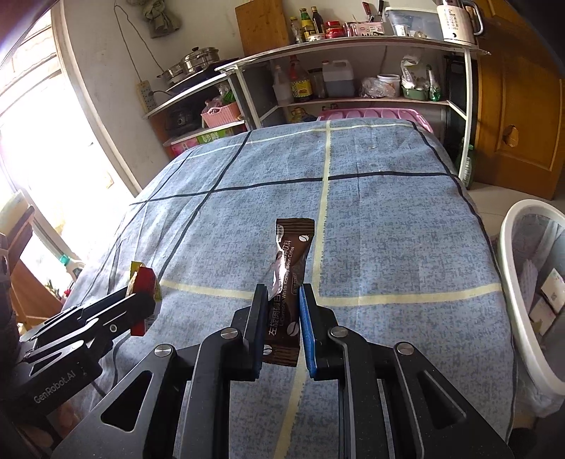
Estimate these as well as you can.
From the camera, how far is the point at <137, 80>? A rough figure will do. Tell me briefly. Roughly 89 centimetres.
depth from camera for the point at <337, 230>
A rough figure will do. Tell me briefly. It's 19 centimetres away.
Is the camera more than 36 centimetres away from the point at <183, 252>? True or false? False
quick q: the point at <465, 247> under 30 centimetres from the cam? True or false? True
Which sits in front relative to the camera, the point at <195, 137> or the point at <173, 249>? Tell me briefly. The point at <173, 249> is the nearer one.
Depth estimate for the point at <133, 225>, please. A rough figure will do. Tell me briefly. It's roughly 32 centimetres from the lens.
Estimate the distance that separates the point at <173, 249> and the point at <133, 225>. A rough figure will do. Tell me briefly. Close to 15 centimetres.
